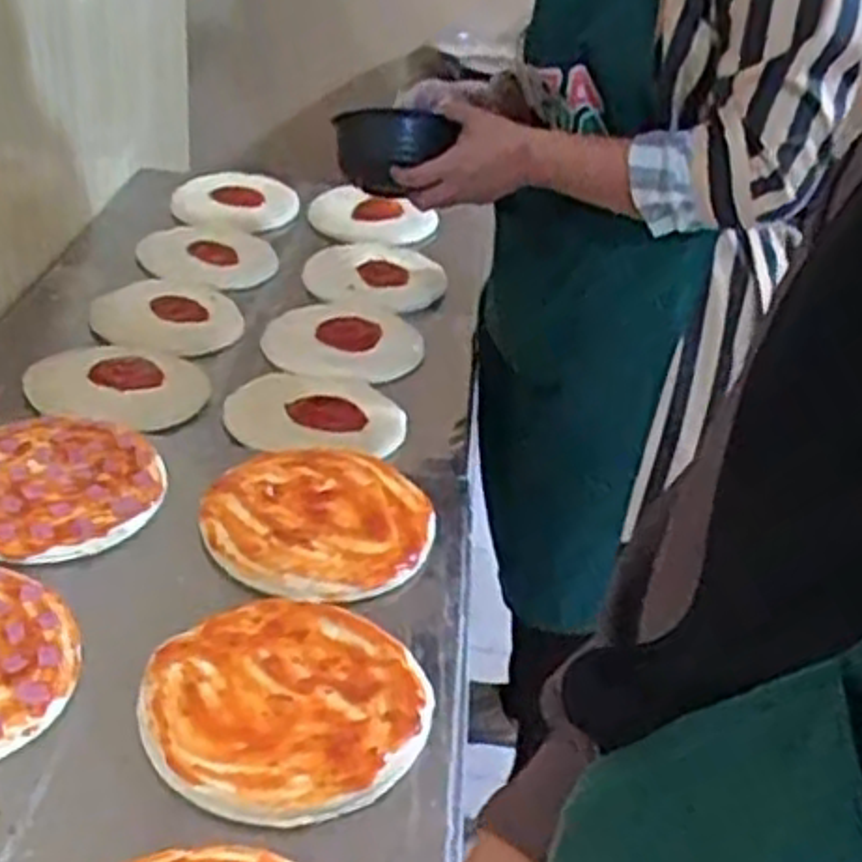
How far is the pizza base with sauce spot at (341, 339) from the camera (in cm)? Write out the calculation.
Opposite edges: (262, 332), (424, 353)
Actual size ≈ 21.0 cm
Size in pixels = √((424 − 262)² + (353 − 332)²) = 163 px
Focal length ≈ 1050 px
Distance = focal length × actual size / size in pixels = 1050 × 21.0 / 163 = 135.3 cm
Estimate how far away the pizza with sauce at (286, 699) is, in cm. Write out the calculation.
Opposite edges: (136, 708), (434, 708)
Actual size ≈ 21.5 cm
Size in pixels = 434 − 136 = 298 px
Distance = focal length × actual size / size in pixels = 1050 × 21.5 / 298 = 75.8 cm
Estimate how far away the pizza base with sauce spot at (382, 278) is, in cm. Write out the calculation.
Opposite edges: (304, 264), (446, 288)
Actual size ≈ 21.3 cm
Size in pixels = √((446 − 304)² + (288 − 264)²) = 144 px
Distance = focal length × actual size / size in pixels = 1050 × 21.3 / 144 = 155.3 cm
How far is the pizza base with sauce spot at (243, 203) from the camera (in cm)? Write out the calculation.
Opposite edges: (172, 193), (300, 211)
Actual size ≈ 20.6 cm
Size in pixels = √((300 − 172)² + (211 − 193)²) = 129 px
Distance = focal length × actual size / size in pixels = 1050 × 20.6 / 129 = 167.7 cm
